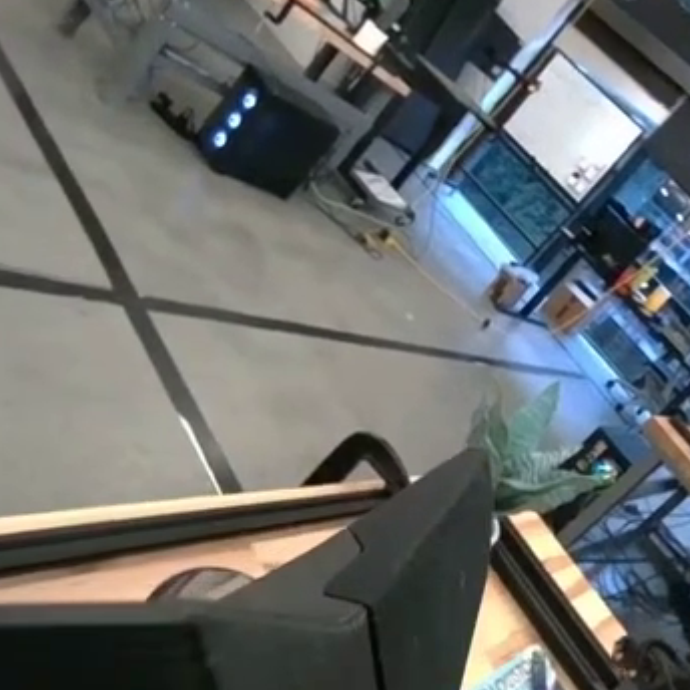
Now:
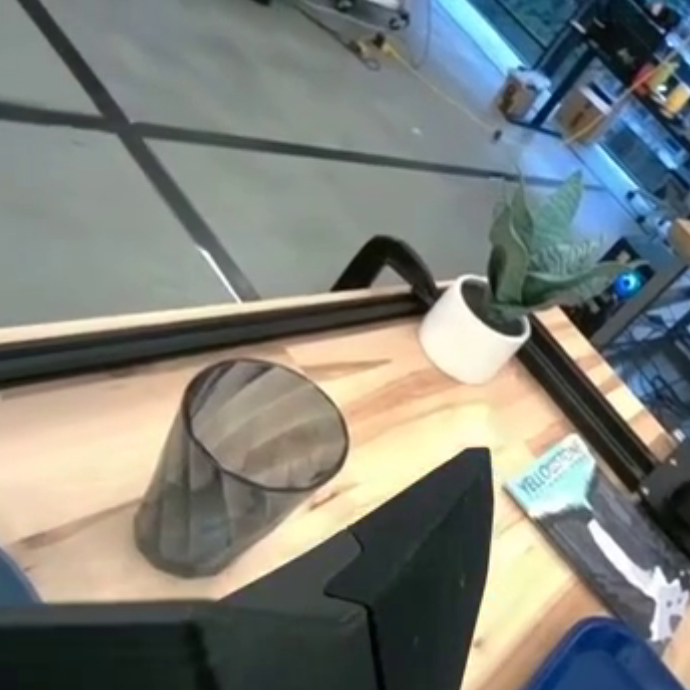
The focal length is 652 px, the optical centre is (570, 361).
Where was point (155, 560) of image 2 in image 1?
out of view
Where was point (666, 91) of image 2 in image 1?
[647, 290]
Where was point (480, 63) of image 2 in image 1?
[476, 257]
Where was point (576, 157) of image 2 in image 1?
[560, 345]
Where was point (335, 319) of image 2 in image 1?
[307, 515]
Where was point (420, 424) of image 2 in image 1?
hidden
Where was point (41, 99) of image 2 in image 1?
[57, 271]
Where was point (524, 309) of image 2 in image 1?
[494, 513]
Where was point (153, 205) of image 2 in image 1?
[144, 374]
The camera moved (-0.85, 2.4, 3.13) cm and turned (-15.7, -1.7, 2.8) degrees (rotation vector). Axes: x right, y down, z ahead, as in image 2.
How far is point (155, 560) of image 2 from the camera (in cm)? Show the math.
Match in image 1: out of view, so can't triangulate
Depth ≈ 36.7 cm
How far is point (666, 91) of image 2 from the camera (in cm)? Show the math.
Match in image 1: (647, 290)
Lens distortion: small
With the camera's turn undone = (647, 290) rotated by (15.7, 1.7, -2.8) degrees = (665, 93)
Disparity in y = 93 - 91 = 2 px, too small to triangulate
Depth ≈ 441.6 cm
